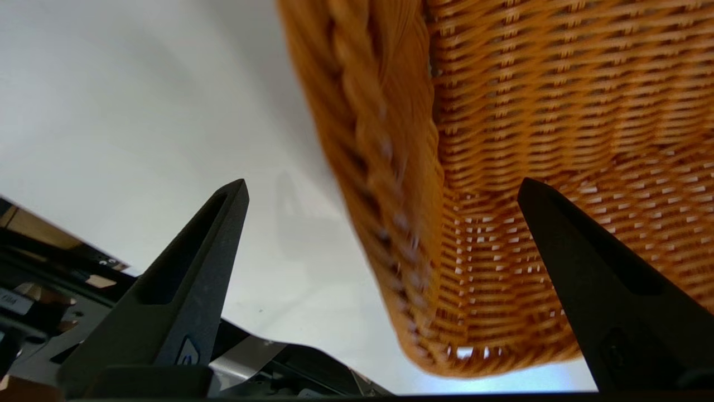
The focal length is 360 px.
[request] Of the spot at pixel [322, 197] and the spot at pixel [425, 354], which lies nearer to the camera?
[reply] The spot at pixel [425, 354]
[request] Which is the far one, the spot at pixel [168, 219] or the spot at pixel [493, 44]?
[reply] The spot at pixel [168, 219]
[request] With the spot at pixel [121, 122] as zero, what's the depth of the spot at pixel [247, 239] in m? Round it.
[reply] 0.06m
[request] What's the z-distance of the spot at pixel [92, 308] from the camera in m? Round it.
[reply] 0.26m
